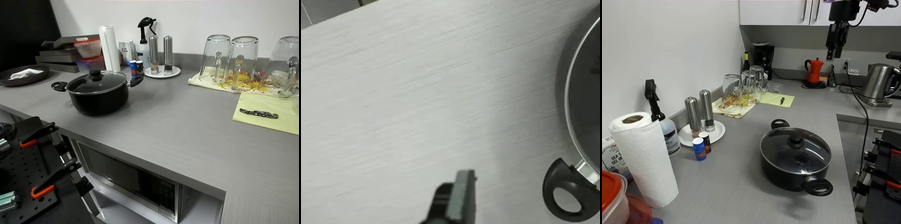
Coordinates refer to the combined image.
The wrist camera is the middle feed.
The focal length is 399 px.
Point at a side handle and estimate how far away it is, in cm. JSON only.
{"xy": [591, 201], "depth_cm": 49.2}
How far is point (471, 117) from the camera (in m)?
0.573
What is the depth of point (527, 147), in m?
0.588
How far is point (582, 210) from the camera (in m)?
0.500
